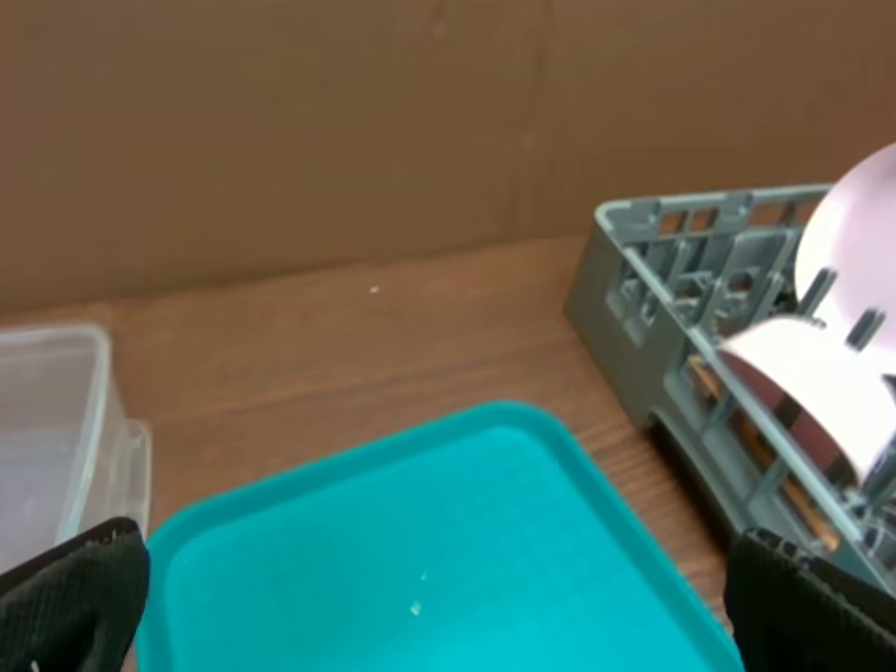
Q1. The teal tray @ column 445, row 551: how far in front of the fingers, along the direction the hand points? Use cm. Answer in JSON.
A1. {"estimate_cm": 22.0}

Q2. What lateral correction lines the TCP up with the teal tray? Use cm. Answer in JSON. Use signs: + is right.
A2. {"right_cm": 0.3}

